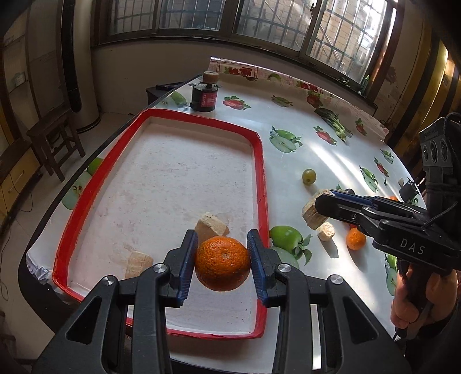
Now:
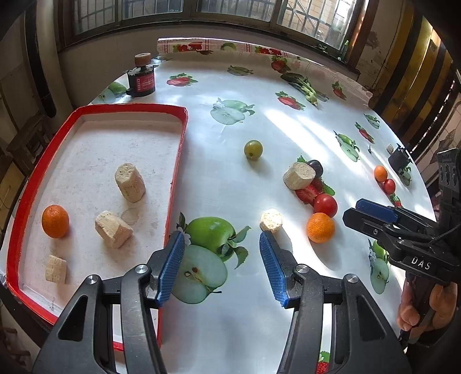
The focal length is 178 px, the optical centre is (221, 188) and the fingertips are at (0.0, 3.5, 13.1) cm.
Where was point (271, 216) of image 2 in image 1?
[328, 227]
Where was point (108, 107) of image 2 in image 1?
[180, 115]
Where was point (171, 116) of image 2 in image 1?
[242, 137]
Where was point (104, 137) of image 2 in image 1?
[179, 143]
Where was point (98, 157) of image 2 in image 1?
[177, 161]
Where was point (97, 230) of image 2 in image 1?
[198, 229]
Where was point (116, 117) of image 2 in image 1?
[187, 126]
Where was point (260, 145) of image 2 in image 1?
[315, 174]
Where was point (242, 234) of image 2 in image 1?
[307, 240]
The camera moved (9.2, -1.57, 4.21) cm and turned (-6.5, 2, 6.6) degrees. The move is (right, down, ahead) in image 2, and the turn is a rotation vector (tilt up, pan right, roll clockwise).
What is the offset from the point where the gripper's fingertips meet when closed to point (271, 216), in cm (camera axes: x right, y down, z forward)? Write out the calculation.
Match in image 1: (328, 227)
Lens distortion: too large to triangulate
Estimated depth ≈ 17.6 cm
Right of the camera ≈ 5.2 cm
Down from the camera ≈ 2.8 cm
From the fingertips = (right, down, depth) − fingertips = (5.2, 2.8, 17.6) − (0.0, 3.5, 13.1) = (5.2, -0.7, 4.5) cm
Between the fingers? no
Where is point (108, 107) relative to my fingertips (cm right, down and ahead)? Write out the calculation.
Match in image 1: (180, 115)
Lens distortion: too large to triangulate
Estimated depth ≈ 22.4 cm
Right of the camera ≈ -18.4 cm
Down from the camera ≈ -13.3 cm
From the fingertips = (right, down, depth) − fingertips = (-18.4, -13.3, 22.4) − (0.0, 3.5, 13.1) = (-18.4, -16.8, 9.3) cm
Between the fingers? no
